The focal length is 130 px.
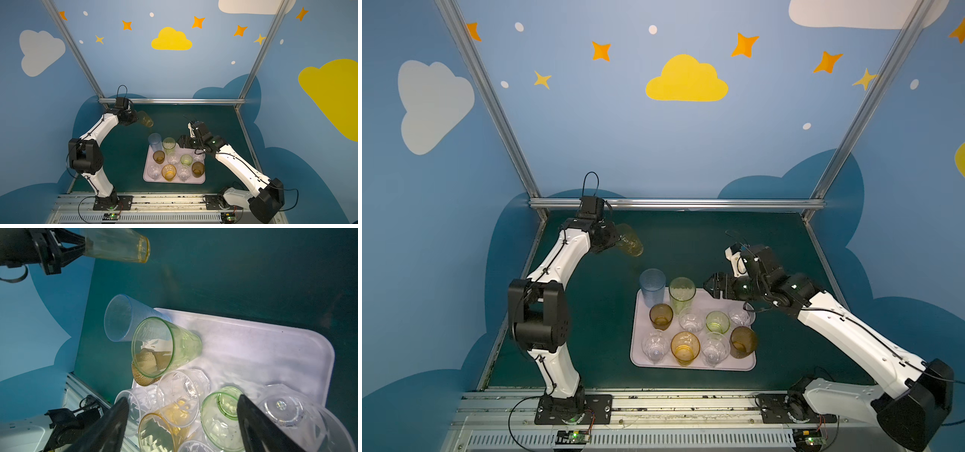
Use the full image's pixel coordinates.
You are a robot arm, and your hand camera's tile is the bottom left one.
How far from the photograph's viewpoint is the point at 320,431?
158mm

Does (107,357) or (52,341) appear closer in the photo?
(107,357)

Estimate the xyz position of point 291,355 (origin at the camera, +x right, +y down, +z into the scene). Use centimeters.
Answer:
(18.8, 3.9, 21.1)

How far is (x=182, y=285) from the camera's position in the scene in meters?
0.339

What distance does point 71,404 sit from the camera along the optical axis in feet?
1.871

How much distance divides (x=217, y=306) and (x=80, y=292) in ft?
2.096

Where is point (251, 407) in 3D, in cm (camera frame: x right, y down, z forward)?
(4.6, 4.5, 7.9)

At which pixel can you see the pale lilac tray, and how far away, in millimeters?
(251, 348), 241 millimeters

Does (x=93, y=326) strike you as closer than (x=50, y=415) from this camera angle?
No

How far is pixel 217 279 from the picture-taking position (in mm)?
293

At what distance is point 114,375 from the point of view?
1.443 feet

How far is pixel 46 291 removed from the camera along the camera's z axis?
0.505 meters

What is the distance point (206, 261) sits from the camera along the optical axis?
31.2cm

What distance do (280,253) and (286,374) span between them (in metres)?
0.207

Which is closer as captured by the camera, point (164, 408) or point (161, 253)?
point (164, 408)

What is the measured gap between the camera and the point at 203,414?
20.0cm

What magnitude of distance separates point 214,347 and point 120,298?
214mm

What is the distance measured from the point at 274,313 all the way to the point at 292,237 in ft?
0.441
